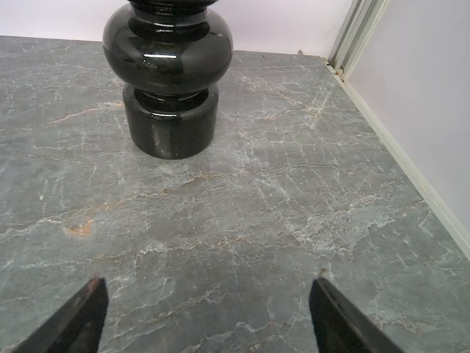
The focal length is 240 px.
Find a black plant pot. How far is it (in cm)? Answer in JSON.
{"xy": [146, 47], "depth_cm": 16.3}
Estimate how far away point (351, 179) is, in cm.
23.7
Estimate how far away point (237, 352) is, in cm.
14.2
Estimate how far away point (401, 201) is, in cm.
22.4
